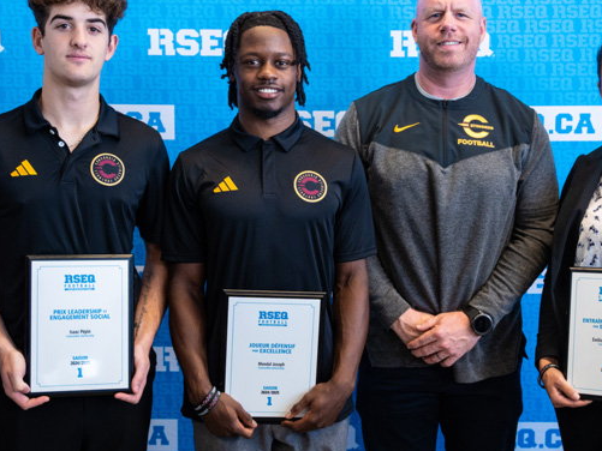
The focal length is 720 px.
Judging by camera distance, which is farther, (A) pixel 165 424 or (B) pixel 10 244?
(A) pixel 165 424

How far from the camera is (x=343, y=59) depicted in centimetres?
257

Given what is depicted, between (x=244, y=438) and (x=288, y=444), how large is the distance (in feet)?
0.37

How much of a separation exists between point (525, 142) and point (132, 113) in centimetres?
138

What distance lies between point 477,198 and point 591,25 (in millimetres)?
1004

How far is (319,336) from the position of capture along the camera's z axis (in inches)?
68.2

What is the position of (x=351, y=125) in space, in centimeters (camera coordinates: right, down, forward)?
(15, -29, 207)

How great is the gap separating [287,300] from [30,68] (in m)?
1.48

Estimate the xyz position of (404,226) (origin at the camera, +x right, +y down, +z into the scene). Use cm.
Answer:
(29, 0, 197)

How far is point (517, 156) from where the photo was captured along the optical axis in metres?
1.98

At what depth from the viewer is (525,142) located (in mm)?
2001

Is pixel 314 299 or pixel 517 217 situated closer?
pixel 314 299

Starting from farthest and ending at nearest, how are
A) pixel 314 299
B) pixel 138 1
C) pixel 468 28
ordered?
pixel 138 1
pixel 468 28
pixel 314 299

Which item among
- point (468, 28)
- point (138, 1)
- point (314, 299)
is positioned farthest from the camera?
point (138, 1)

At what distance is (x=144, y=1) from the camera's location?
257 cm

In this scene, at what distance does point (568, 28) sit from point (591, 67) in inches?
6.4

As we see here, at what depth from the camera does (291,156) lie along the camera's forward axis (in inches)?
71.0

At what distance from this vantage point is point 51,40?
1.83 meters

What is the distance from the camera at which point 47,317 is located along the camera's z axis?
1.69 metres

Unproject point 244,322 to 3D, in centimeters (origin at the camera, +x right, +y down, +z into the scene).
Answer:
(-13, 23, 172)

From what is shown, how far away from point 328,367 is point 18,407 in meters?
0.75

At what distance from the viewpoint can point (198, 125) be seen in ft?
8.58

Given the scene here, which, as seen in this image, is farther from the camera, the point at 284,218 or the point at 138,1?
the point at 138,1
